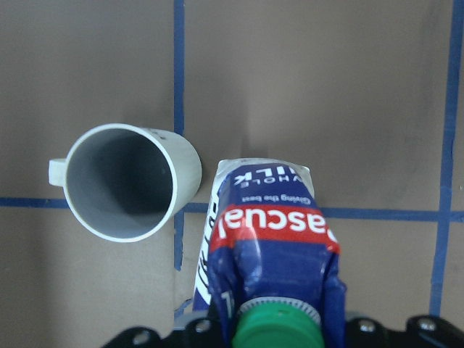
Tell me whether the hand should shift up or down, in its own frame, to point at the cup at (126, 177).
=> Up.
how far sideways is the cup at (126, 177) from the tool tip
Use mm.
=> 115 mm to the left.
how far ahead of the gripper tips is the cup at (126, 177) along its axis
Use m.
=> About 0.168 m.
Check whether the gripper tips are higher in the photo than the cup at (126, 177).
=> No.
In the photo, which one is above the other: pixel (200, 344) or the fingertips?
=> The fingertips.
